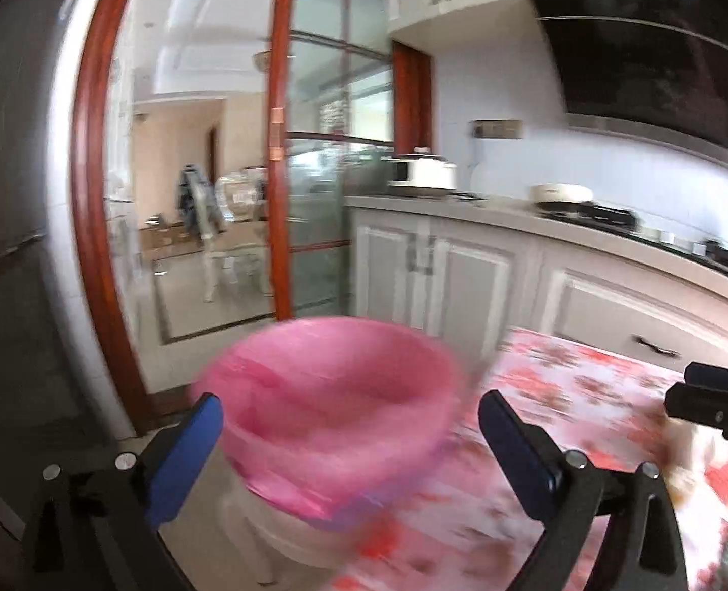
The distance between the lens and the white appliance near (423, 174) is 117 centimeters.
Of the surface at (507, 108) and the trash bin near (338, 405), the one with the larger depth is the surface at (507, 108).
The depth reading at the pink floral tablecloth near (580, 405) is 32 centimeters.
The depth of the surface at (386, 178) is 153 centimeters.
